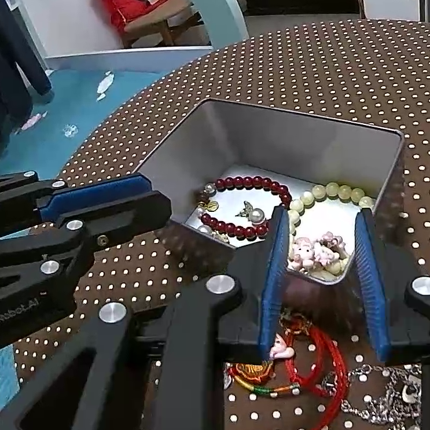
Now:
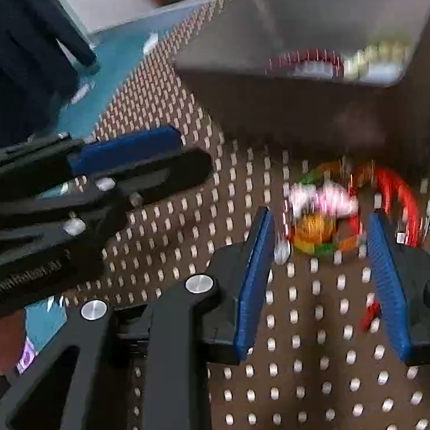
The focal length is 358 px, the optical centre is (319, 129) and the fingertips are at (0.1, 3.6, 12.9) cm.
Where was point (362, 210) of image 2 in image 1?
[297, 354]
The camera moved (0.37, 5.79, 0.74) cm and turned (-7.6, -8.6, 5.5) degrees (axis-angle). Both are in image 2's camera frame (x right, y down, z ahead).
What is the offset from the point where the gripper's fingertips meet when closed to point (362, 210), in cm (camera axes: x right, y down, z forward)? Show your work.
Match in image 1: (297, 354)
Lens distortion: too large to triangulate
Estimated depth ≈ 17.1 cm
Right of the camera = (x - centre x) * depth / focal length = (362 - 319) * 17.1 / 358 = 2.1 cm
Down from the camera = (y - centre y) * depth / focal length = (210 - 129) * 17.1 / 358 = 3.9 cm
Offset = (right, down, depth) - fingertips = (2.1, 3.9, 17.1) - (0.1, 3.6, 12.9) = (2.0, 0.3, 4.2) cm
Between the fingers? no
